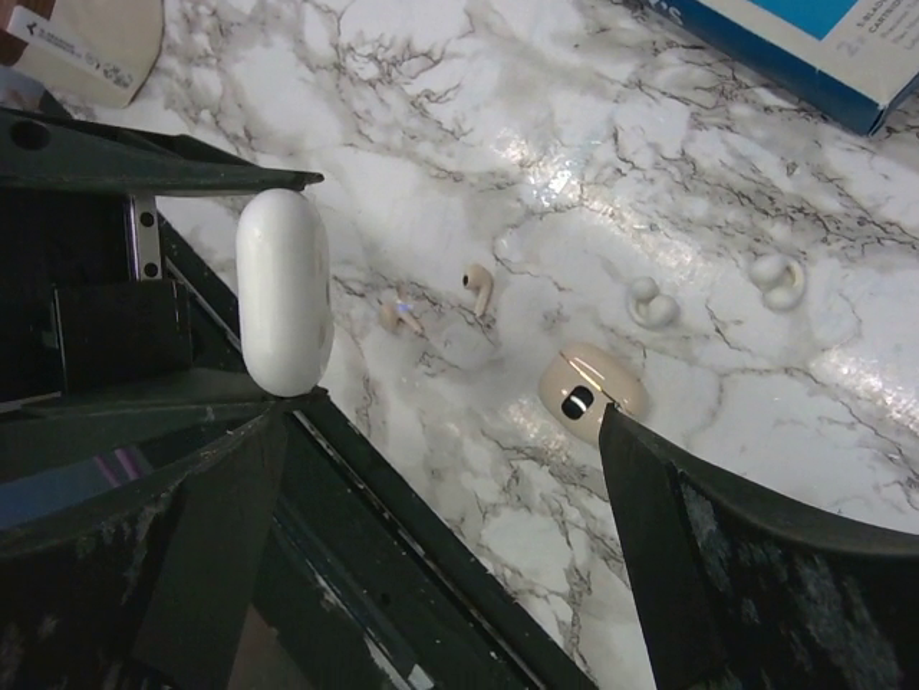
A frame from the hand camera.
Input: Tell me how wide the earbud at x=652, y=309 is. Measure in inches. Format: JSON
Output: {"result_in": 0.8}
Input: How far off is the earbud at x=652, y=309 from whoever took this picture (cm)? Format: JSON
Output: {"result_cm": 29.2}
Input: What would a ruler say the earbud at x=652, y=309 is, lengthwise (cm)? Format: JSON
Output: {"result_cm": 2.9}
